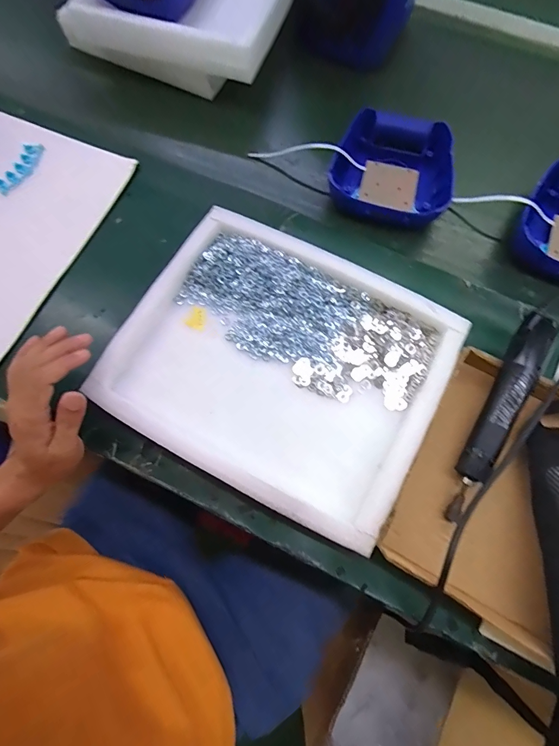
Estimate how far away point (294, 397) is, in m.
0.415
